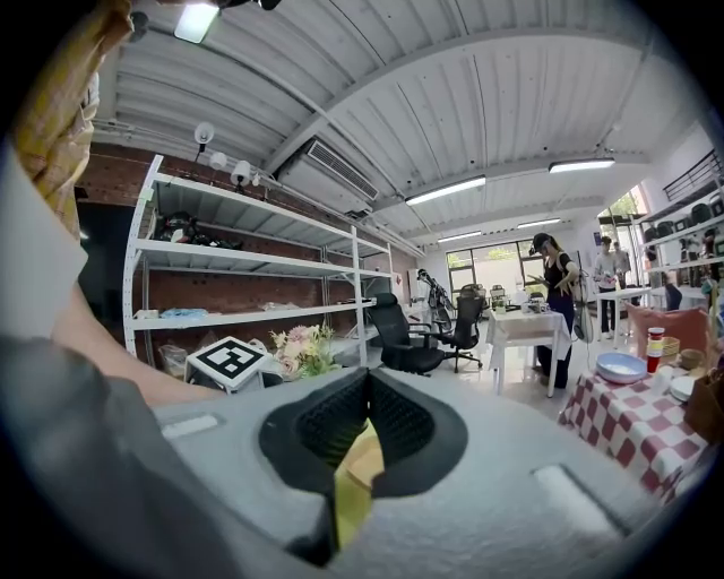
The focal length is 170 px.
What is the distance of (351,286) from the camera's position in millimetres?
3102

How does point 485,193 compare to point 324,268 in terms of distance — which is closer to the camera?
point 324,268

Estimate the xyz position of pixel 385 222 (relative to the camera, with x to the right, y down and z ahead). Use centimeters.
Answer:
(52.8, -161.8, 425.0)

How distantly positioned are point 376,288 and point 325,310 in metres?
1.67

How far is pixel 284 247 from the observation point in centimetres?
208.6

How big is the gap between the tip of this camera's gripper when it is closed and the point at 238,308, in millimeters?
1977

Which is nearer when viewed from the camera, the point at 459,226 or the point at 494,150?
the point at 494,150

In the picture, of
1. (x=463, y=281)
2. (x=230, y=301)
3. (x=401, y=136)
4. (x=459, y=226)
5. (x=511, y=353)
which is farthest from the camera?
(x=463, y=281)

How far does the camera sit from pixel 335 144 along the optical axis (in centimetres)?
182.5

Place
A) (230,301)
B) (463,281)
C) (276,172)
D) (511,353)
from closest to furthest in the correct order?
(230,301)
(276,172)
(511,353)
(463,281)

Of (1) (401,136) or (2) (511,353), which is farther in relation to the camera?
(2) (511,353)

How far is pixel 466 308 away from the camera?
2034mm

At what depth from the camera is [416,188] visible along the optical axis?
284.0 cm

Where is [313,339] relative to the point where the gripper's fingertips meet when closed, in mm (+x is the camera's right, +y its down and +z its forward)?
(-112, 76, 276)

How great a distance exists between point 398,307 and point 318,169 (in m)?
2.05

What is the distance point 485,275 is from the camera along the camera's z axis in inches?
196.19

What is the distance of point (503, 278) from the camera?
15.362 feet

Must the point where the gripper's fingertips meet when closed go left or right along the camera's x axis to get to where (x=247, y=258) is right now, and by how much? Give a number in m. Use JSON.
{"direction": "left", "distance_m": 0.825}

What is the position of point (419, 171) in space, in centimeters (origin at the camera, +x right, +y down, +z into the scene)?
(87.8, -183.5, 240.4)

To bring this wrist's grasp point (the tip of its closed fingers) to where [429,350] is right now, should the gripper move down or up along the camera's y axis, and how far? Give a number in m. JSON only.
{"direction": "down", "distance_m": 0.684}

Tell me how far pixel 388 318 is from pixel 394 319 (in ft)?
0.30

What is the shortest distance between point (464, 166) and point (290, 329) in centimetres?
355.7

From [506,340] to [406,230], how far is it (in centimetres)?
434.2

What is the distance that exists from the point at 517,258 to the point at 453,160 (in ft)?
14.33

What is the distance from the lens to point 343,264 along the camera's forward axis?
9.917ft

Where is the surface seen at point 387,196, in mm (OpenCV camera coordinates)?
(452, -1766, 3171)

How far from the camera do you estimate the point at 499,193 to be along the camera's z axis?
2865mm
